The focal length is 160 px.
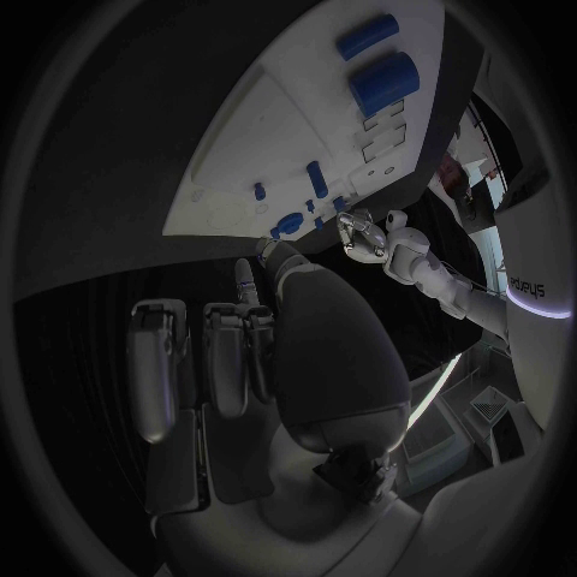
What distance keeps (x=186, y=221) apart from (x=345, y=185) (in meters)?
0.28

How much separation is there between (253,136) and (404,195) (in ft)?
1.91

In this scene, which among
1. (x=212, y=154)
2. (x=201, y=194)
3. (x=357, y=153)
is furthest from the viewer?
(x=357, y=153)

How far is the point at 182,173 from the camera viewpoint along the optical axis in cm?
13.7

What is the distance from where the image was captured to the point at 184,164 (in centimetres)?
12.8

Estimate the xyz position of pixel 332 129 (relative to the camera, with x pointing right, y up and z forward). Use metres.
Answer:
(0.055, 0.147, 0.147)

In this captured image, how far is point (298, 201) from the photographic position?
286 millimetres

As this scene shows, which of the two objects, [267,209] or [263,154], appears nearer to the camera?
[263,154]

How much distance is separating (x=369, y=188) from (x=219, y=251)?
0.37m

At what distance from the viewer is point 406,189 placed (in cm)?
39.2

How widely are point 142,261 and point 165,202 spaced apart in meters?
0.14

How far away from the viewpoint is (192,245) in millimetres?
279

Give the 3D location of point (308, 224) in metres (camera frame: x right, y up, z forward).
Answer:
(0.064, 0.139, 0.418)

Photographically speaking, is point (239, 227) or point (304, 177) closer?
point (304, 177)

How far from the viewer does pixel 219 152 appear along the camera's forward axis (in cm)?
11.6

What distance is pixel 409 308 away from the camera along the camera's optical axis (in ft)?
3.26

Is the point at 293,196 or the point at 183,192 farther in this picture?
the point at 293,196

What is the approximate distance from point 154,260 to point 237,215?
0.18 metres

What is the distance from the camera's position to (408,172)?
0.918 feet

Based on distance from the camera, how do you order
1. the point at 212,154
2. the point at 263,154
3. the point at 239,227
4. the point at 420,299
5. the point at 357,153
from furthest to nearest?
1. the point at 420,299
2. the point at 239,227
3. the point at 357,153
4. the point at 263,154
5. the point at 212,154

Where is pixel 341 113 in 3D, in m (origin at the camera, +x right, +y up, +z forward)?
(0.062, 0.151, 0.128)

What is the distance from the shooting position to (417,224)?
1001mm

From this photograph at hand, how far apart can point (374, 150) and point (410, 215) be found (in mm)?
1260
